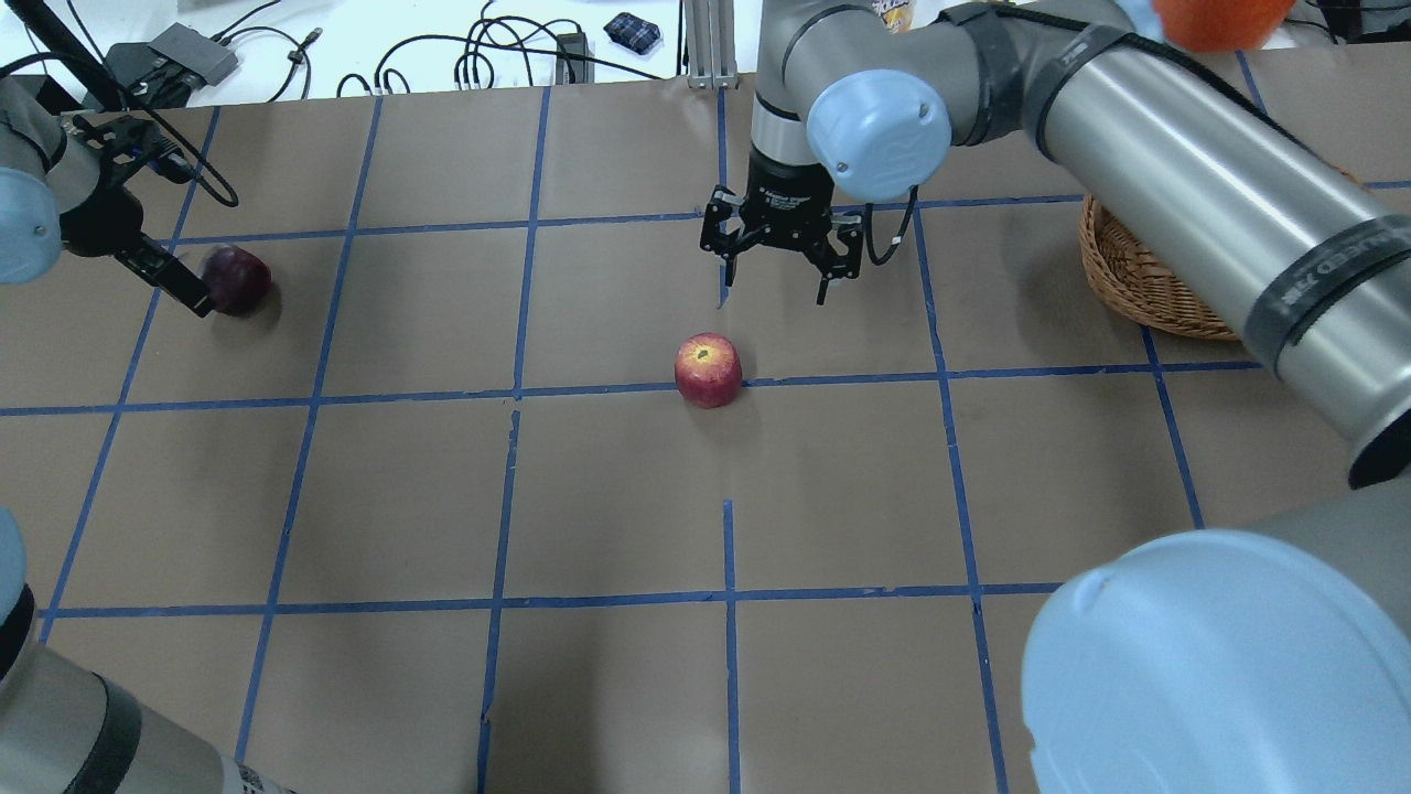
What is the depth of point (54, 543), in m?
0.847
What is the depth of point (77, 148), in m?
0.639
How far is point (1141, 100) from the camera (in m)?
0.398
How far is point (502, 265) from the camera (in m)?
0.971
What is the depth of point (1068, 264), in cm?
92.1
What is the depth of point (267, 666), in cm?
78.0
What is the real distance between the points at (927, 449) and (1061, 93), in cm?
46.4
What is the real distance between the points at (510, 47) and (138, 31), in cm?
66.0
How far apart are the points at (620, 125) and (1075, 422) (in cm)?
68.9
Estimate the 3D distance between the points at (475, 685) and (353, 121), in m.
0.797
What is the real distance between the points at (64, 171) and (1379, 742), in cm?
85.3
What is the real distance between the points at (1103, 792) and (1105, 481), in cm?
65.6
